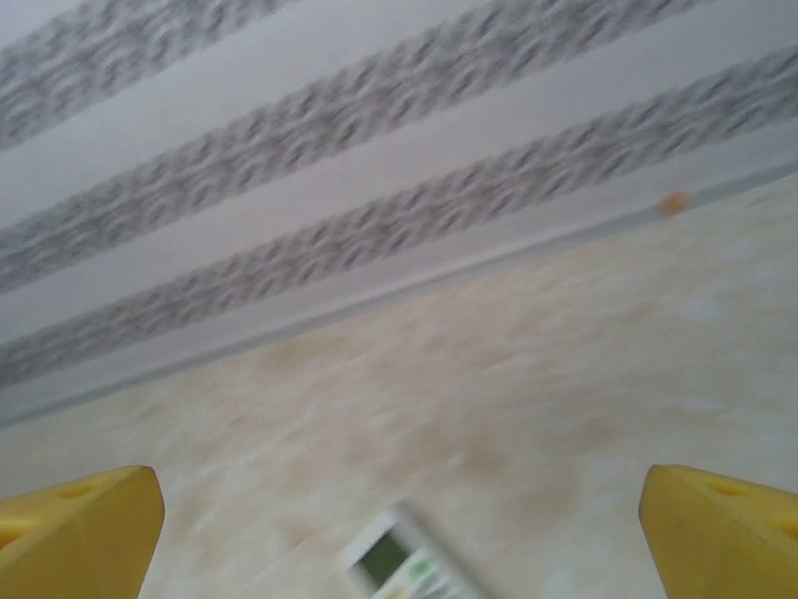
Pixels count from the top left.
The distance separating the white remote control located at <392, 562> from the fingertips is 27.1 centimetres.
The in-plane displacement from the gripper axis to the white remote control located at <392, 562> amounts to 0.5 centimetres left and 22.5 centimetres down.
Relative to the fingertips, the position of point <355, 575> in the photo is lower.
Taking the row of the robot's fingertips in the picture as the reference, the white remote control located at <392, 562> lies below it.
